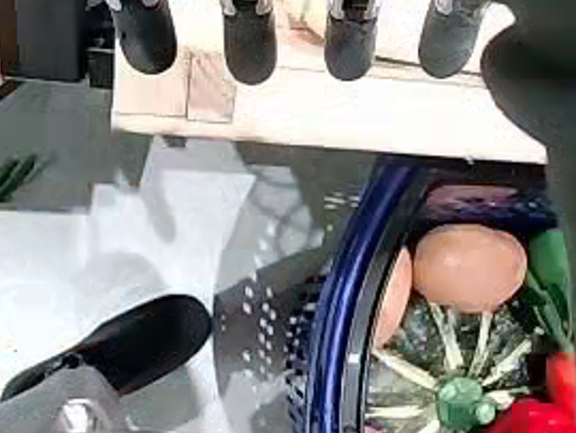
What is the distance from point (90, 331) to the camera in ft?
2.11

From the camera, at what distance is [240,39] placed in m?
0.18

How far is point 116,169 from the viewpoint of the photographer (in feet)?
2.11

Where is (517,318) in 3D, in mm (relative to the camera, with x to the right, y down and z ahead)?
(182, 82, 525)

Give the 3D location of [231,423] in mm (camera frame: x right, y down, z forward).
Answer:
(-58, 213, 684)

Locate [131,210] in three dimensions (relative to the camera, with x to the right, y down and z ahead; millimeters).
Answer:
(-152, -6, 648)

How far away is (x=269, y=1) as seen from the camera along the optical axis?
172 mm

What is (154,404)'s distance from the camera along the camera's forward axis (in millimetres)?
671

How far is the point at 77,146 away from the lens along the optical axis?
633 millimetres

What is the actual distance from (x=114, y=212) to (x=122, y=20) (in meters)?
0.50

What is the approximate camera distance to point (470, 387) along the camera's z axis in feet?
1.73

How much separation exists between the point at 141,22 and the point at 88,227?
50.6 centimetres

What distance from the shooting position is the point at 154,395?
0.67 m

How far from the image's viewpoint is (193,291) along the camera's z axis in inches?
26.17
